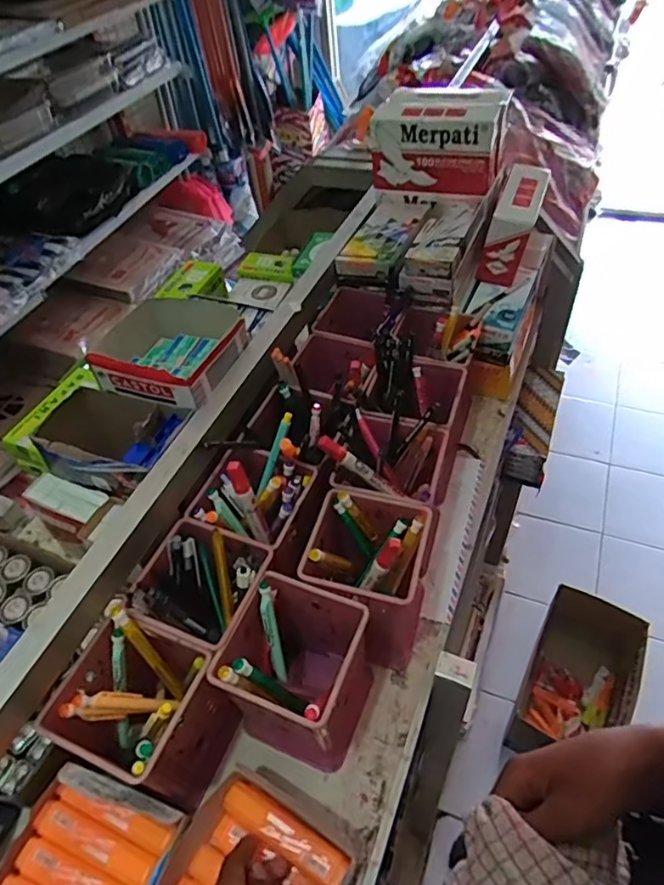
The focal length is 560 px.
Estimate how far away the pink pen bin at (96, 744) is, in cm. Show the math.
Endpoints: (69, 671), (226, 755)
Real span: about 14.5 cm
Span in the image = sqrt((226 - 69)^2 + (755 - 671)^2) = 178 px
Depth = focal length * real span / span in the image = 560 * 14.5 / 178 = 45.6 cm
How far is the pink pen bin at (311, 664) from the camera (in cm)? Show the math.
Endpoints: (324, 591), (266, 744)
Real span: about 14.1 cm
Span in the image = sqrt((324 - 266)^2 + (744 - 591)^2) = 164 px
Depth = focal length * real span / span in the image = 560 * 14.1 / 164 = 48.1 cm
